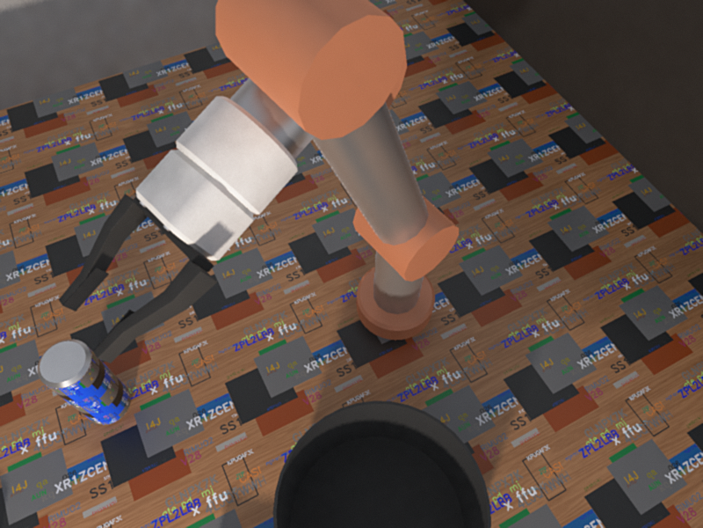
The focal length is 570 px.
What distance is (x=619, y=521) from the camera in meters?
0.62

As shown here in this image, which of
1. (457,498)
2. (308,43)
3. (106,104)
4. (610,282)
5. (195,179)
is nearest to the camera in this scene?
(308,43)

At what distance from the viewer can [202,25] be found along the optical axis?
5.047ft

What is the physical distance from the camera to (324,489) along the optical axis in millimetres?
637

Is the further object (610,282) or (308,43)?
(610,282)

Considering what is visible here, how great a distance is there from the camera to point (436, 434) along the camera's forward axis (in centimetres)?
59.1

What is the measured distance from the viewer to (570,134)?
0.93 meters

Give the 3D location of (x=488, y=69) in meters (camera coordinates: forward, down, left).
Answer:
(1.016, -0.345, -0.243)

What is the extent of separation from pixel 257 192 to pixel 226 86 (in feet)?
2.26

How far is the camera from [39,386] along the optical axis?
70.3cm

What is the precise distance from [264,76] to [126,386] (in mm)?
516

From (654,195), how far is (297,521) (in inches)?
27.15

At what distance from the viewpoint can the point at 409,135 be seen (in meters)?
0.93

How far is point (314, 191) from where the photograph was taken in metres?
0.87

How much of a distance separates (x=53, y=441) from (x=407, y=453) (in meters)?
0.41

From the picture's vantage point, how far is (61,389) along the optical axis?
0.57m

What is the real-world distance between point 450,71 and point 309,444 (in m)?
0.71

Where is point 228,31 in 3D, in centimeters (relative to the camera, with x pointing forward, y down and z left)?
(32.8, -13.4, 7.1)

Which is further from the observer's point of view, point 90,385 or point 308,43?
point 90,385

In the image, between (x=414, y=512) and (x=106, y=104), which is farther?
(x=106, y=104)

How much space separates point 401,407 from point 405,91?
603 millimetres

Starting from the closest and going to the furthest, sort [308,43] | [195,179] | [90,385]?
[308,43] < [195,179] < [90,385]

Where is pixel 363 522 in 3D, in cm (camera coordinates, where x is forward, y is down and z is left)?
(62.0, 28.0, -1.3)
